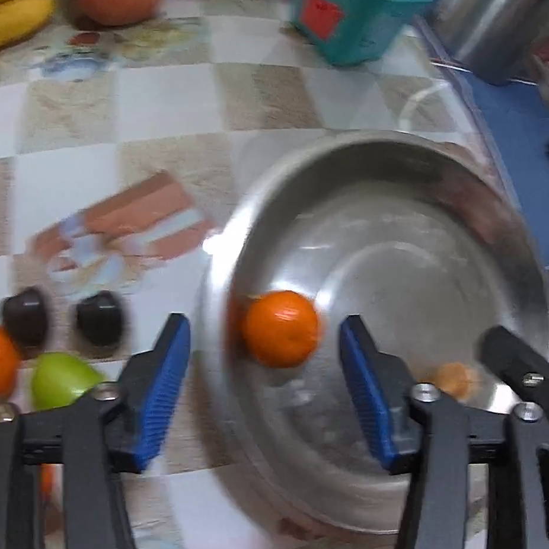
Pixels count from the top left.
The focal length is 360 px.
If an object sitting exactly at the photo's centre swapped places with the green fruit at pixel (62, 377), which way would the green fruit at pixel (62, 377) move, left or right?
A) right B) left
A
Which direction should a lid resting on the orange at pixel (279, 326) be shifted in the image to cover the green fruit at pixel (62, 377) instead, right or left?
A) left B) right
A
